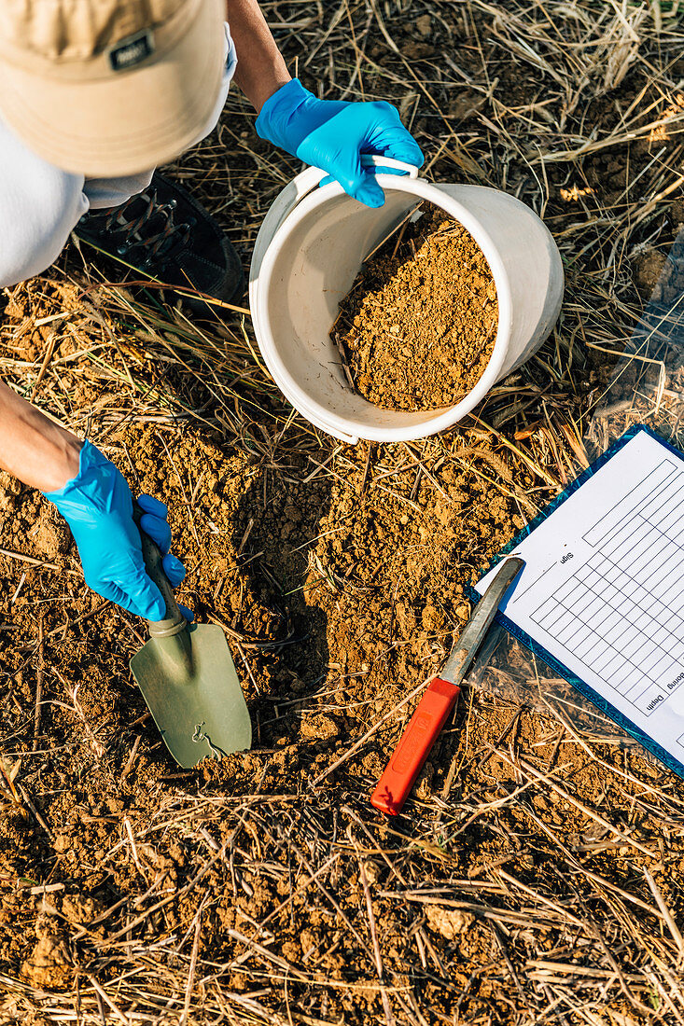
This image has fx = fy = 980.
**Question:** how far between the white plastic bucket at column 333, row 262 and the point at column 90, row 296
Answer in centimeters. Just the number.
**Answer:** 25.8

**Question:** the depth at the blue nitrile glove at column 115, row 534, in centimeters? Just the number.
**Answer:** 81.5

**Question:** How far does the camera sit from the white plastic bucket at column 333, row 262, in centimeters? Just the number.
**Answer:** 87.1

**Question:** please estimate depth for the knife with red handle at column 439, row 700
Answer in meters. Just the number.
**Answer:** 0.833

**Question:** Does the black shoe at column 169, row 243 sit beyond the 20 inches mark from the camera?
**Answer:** Yep

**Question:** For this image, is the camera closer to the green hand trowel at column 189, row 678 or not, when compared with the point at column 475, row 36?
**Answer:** Yep

